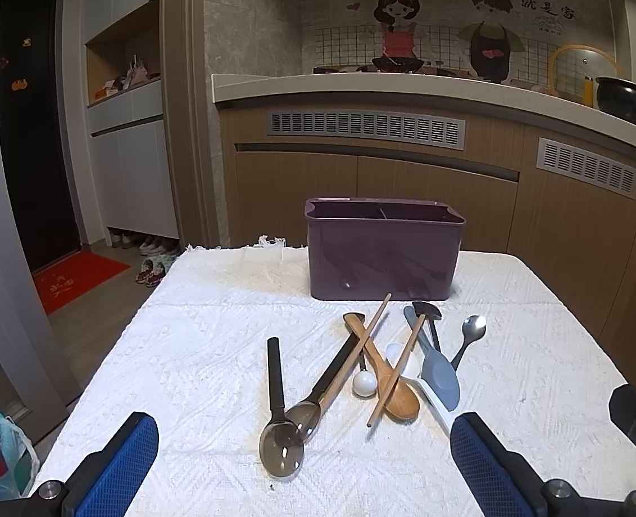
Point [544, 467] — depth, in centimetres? 19.3 cm.
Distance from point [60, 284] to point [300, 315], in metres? 1.868 m.
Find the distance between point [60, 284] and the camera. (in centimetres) 157.9 cm.
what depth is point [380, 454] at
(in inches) 8.7 in.
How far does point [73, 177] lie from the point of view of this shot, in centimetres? 181.1 cm.
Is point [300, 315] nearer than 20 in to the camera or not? Yes.
